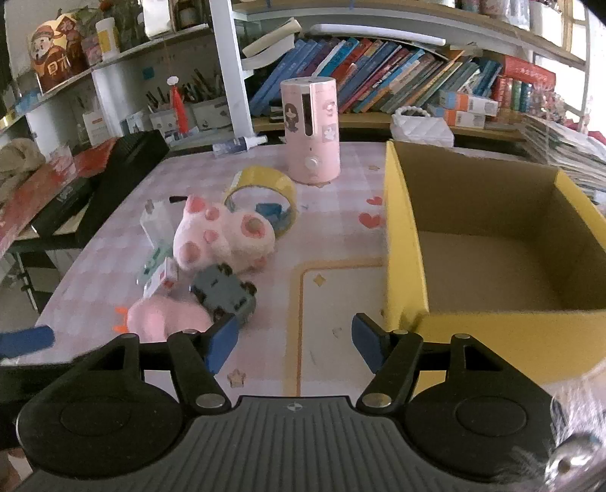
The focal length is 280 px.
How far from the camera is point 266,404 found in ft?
0.18

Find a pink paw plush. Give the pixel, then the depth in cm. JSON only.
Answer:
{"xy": [222, 235], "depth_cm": 27.2}

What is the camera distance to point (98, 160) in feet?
1.82

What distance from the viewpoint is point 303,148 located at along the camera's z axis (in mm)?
405

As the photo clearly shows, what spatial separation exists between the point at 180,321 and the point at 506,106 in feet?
2.88

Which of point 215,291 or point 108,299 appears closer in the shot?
point 215,291

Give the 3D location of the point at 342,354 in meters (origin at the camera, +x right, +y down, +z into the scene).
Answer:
(0.043, 0.089, 0.229)

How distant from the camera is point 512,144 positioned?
52.5 centimetres

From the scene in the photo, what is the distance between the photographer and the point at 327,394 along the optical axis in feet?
0.67

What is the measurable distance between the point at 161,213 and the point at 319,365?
0.899ft

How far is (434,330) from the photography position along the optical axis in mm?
123

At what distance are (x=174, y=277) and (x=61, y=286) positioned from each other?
24.6 centimetres

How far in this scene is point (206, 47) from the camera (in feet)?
2.20

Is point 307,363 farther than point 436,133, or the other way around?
point 436,133

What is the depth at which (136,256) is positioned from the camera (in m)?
0.36

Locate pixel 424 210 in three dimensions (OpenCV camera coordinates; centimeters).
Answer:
(16.2, -4.9, 31.7)

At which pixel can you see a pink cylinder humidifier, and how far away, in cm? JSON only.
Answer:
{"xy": [311, 131], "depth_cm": 37.8}

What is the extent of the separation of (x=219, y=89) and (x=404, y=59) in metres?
0.51

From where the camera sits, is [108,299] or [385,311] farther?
[108,299]

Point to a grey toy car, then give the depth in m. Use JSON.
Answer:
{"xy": [224, 293], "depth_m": 0.240}

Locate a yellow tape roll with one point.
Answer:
(261, 193)
